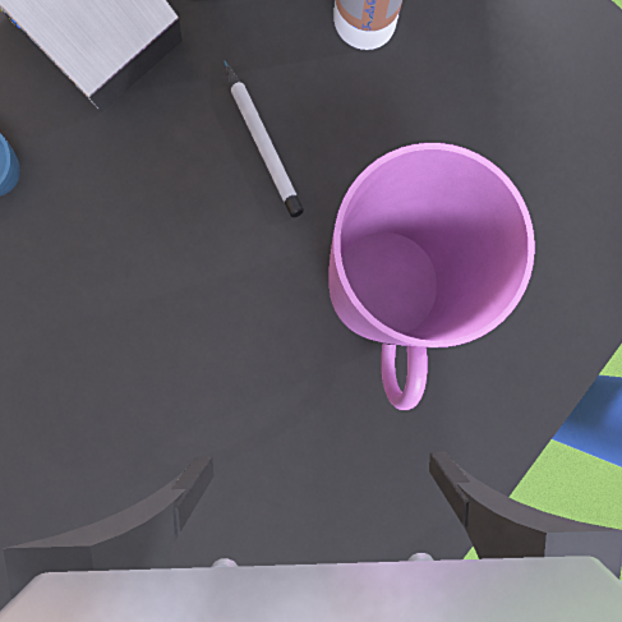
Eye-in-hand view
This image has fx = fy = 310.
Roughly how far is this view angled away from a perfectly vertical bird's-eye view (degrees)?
around 6 degrees
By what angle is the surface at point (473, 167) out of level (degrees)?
around 89 degrees
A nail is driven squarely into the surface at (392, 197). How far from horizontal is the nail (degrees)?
around 2 degrees
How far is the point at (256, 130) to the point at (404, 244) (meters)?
around 0.144 m
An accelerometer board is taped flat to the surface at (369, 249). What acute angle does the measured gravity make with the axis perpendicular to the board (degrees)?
around 0 degrees
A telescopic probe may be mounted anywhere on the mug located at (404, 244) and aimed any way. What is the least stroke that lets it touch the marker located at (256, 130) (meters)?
around 0.042 m
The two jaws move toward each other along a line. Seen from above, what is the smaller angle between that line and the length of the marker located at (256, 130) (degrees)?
around 65 degrees
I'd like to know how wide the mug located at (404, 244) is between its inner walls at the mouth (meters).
around 0.091 m
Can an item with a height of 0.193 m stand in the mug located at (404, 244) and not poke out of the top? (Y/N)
N
